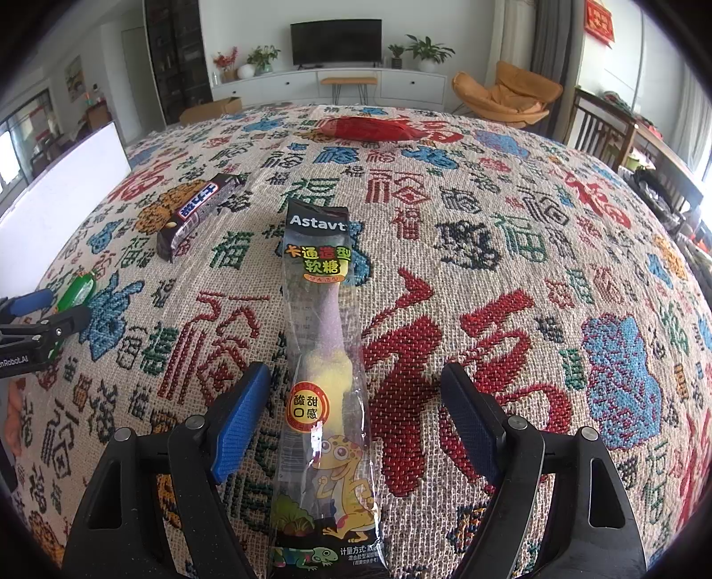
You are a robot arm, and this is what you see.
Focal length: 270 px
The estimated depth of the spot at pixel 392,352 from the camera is 12 centimetres.
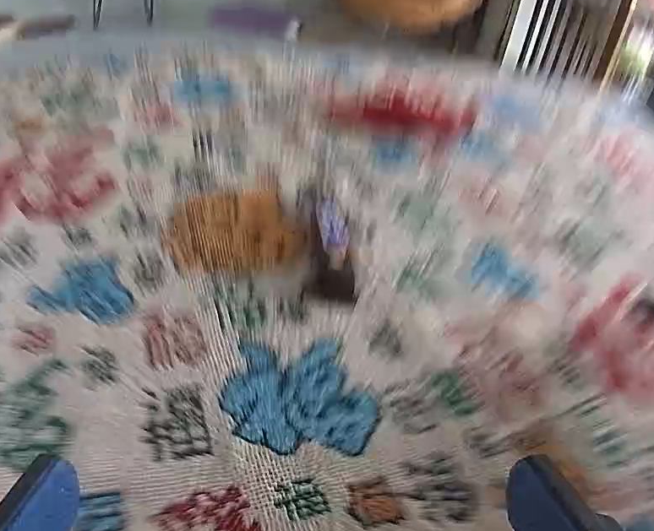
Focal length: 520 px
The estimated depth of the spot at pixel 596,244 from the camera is 40 centimetres.
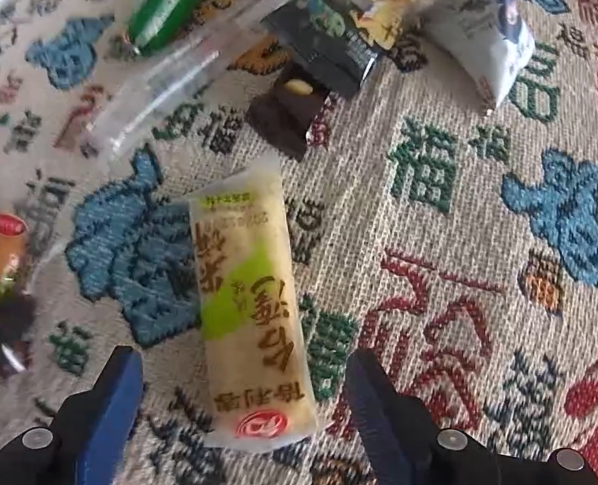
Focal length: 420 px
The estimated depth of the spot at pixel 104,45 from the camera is 19 centimetres.
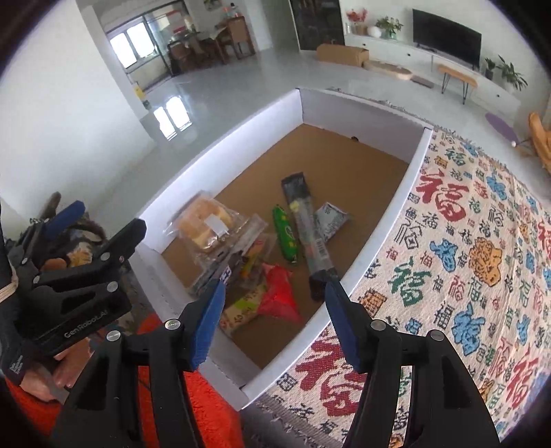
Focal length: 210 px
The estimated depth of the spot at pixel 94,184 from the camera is 136 centimetres.
